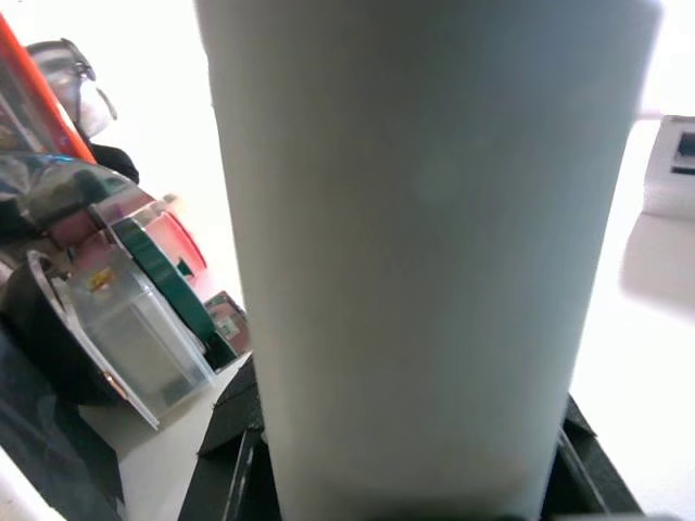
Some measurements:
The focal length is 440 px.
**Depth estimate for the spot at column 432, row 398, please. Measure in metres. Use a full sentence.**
In camera coordinates, the spot at column 432, row 398 has a depth of 0.049 metres.

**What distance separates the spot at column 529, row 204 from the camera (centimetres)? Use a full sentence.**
Measured from the camera, the spot at column 529, row 204 is 4.2 centimetres away.

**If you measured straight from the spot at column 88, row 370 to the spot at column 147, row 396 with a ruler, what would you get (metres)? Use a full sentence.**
distance from the spot at column 88, row 370 to the spot at column 147, row 396 is roughly 0.113 metres

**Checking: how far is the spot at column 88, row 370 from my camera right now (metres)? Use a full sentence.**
The depth of the spot at column 88, row 370 is 0.574 metres.

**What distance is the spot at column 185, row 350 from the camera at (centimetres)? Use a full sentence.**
The spot at column 185, row 350 is at a depth of 67.7 centimetres.

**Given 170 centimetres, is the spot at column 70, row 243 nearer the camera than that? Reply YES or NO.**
YES

